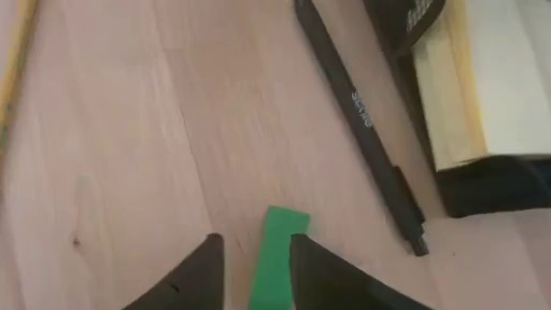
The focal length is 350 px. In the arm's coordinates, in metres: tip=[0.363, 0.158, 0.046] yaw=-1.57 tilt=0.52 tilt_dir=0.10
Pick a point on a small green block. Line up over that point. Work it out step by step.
Small green block: pixel (277, 275)
Where the gripper would land: (261, 251)
Error right in the image: about 0.007 m
Error up in the image: about -0.011 m
Image right, in the arm's axes = (cos(yaw), sin(yaw)) = (cos(-1.57), sin(-1.57)) = (0.001, -1.000)
Image up, in the arm's axes = (-sin(yaw), cos(yaw)) = (1.000, 0.001)
Move = error right * image right + error up * image up = 0.007 * (0.001, -1.000) + (-0.011) * (1.000, 0.001) = (-0.011, -0.007) m
Goal = tip + move = (0.363, 0.158) + (-0.011, -0.007) = (0.352, 0.151) m
Length of the move = sqrt((-0.011)^2 + (-0.007)^2) = 0.013 m
Already lined up (within 0.02 m)? 0.013 < 0.02, so yes
